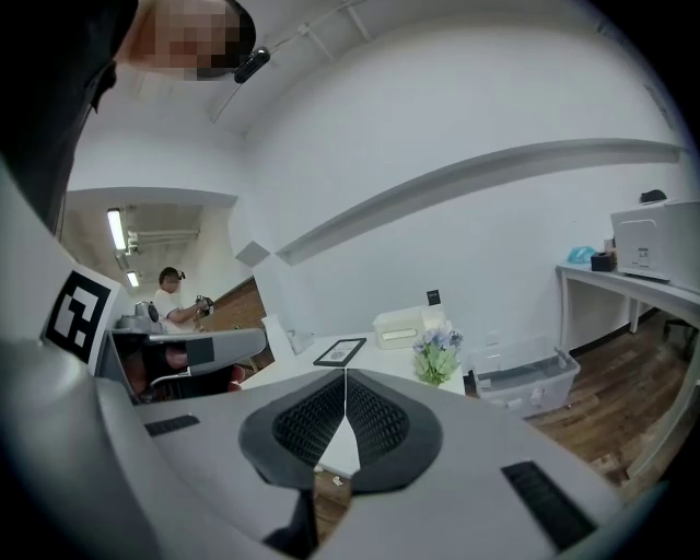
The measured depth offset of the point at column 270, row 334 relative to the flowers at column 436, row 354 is 32.9 cm.
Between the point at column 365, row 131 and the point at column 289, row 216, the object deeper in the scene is the point at column 289, row 216.
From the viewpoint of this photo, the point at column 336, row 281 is 134.4 cm away.
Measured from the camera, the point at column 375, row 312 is 124.1 cm away.
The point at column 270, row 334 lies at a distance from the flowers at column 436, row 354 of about 63.8 cm.
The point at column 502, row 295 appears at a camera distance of 82.2 cm.
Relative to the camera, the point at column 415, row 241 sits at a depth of 101.3 cm.
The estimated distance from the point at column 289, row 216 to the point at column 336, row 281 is 67.4 cm.
